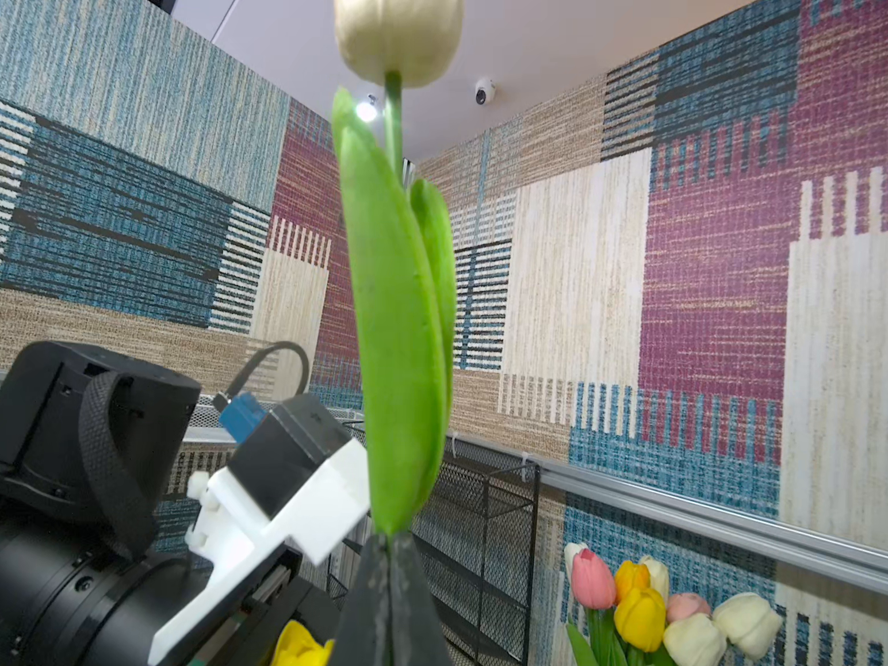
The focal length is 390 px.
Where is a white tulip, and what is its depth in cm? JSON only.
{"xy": [744, 616], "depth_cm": 30.3}
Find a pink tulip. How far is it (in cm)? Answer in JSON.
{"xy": [594, 585], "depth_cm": 34.8}
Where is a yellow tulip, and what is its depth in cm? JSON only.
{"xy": [640, 612], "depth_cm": 31.7}
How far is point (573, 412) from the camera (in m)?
0.558
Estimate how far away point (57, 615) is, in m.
0.145
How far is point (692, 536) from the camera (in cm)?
44.7
